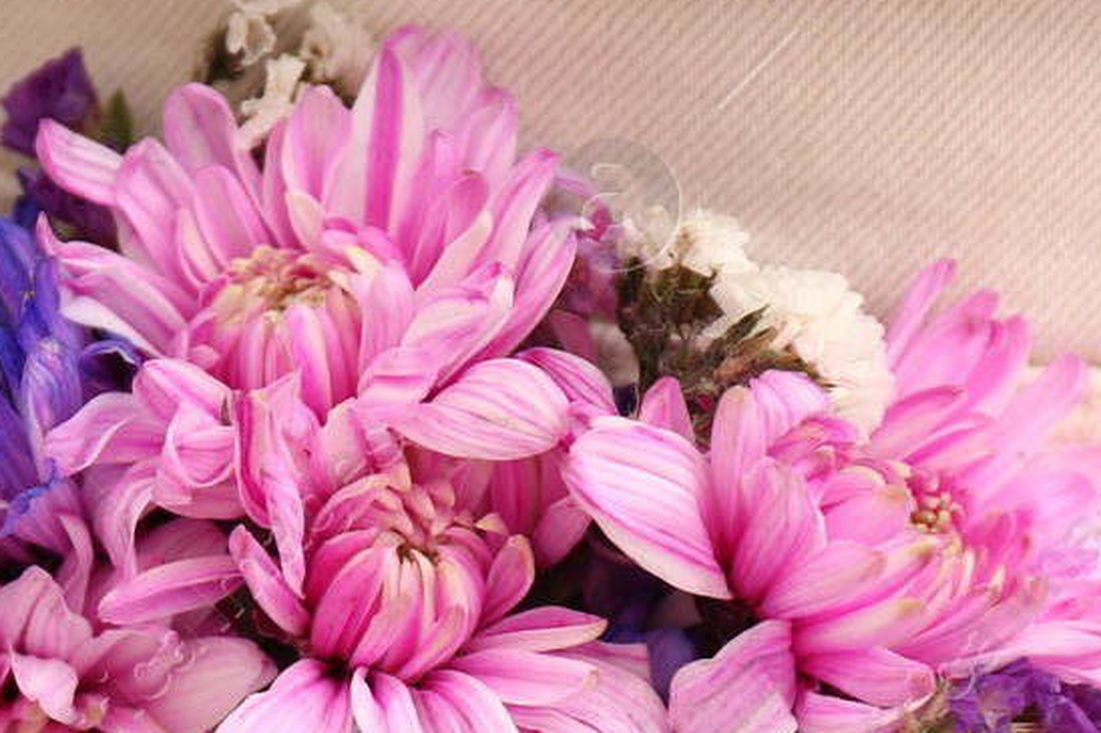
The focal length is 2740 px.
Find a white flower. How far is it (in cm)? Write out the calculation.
Location: (786, 308)
Opposite edges: (631, 225), (893, 392)
Size in the image = √((893 - 631)² + (392 - 225)²) = 311 px
Physical size ≈ 2.5 cm
Distance = focal length × physical size / size in the image = 2740 × 2.5 / 311 = 22.0 cm
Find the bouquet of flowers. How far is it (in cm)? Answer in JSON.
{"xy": [294, 581], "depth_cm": 21.3}
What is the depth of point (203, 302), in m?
0.22
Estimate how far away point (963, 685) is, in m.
0.22
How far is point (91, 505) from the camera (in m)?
0.23
